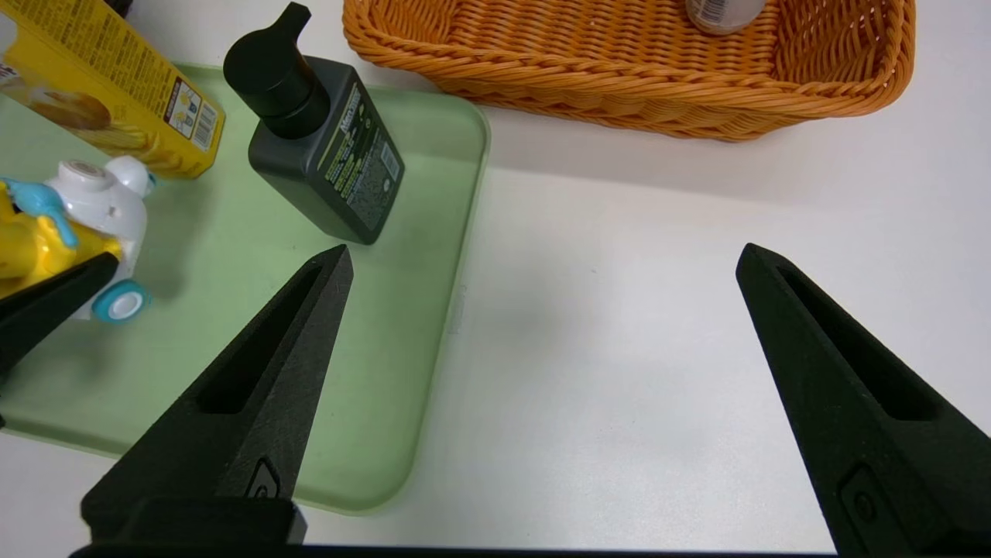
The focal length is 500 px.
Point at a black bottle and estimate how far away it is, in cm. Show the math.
Pixel: (321, 152)
Edge pixels: (259, 173), (368, 96)
Span in pixels = sqrt((368 - 259)^2 + (173 - 96)^2) = 133 px
Real span ≈ 6.8 cm
Depth = focal length * real span / span in pixels = 500 * 6.8 / 133 = 25.6 cm
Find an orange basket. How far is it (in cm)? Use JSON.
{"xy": [841, 39], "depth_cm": 27.9}
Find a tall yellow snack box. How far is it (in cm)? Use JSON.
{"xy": [84, 72], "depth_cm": 25.4}
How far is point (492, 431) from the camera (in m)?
0.29
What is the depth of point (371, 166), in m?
0.29
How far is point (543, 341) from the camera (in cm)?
30.5
